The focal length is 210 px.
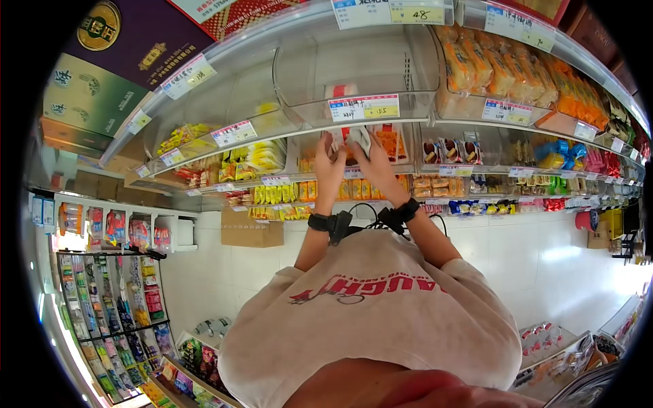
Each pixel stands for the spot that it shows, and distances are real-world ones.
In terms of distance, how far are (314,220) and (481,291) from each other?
358 millimetres

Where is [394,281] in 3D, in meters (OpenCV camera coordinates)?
(0.083, 0.113, 0.304)

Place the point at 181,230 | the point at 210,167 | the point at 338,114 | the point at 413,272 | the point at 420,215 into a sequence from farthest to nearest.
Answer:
the point at 181,230 → the point at 210,167 → the point at 420,215 → the point at 413,272 → the point at 338,114

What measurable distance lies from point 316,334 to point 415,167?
0.57m

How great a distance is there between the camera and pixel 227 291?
82.50 inches

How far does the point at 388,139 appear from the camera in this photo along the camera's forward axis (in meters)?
0.62

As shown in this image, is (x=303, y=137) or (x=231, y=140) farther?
(x=303, y=137)

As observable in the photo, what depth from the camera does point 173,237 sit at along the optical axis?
68.02 inches

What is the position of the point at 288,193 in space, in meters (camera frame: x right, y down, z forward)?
(-0.241, -0.070, 0.929)

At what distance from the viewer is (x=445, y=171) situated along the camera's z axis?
0.53 meters

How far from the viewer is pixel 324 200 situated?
447mm

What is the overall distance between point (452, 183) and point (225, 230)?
1.60 meters

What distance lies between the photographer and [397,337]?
0.630 ft

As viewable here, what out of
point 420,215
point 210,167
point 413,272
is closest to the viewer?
point 413,272

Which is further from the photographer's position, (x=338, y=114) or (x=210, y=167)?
(x=210, y=167)

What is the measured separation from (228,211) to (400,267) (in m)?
1.61

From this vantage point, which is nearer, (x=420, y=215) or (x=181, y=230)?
(x=420, y=215)

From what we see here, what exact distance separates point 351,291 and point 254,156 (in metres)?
0.47

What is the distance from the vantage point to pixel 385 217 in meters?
0.46

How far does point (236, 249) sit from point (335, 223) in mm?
1808

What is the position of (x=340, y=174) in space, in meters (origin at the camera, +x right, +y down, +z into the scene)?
(-0.001, -0.075, 0.453)

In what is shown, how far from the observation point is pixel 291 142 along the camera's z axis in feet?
2.08

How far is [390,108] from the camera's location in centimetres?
28.3
